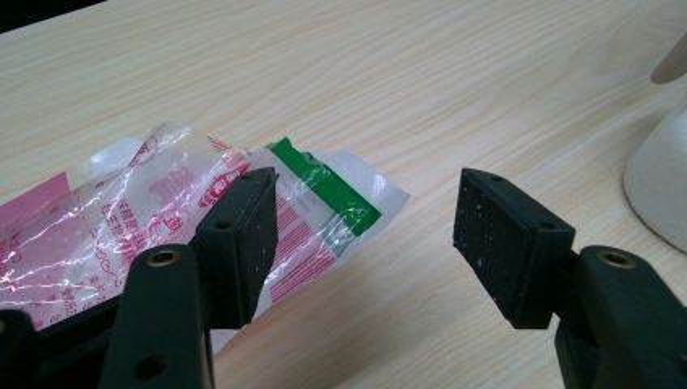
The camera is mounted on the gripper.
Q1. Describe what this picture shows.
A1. Two black gripper fingers are open above a light wood-grain surface, with a crumpled plastic bag printed in pink and green on the left and part of a white object at the right edge.

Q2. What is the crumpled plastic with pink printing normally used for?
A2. packaging a product

Q3. Can you tell how far point 499,219 is from the camera in m? Leave out the unit.
A3. 0.083

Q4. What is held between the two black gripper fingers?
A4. nothing

Q5. How far from the camera would you say the bag near 122,219 is in m? Leave out the unit.
A5. 0.153

